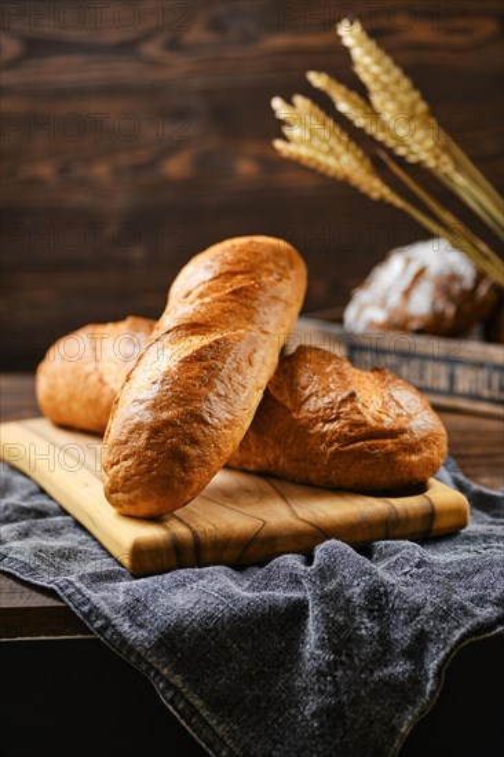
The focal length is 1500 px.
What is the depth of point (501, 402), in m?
1.500
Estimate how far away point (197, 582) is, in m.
1.059
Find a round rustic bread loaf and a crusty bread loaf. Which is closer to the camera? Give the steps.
Round rustic bread loaf: at (420, 292), depth ≈ 155.7 cm
Crusty bread loaf: at (200, 375), depth ≈ 114.7 cm
Depths: 114.7 < 155.7
Closer to the camera: crusty bread loaf
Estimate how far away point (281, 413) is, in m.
1.213
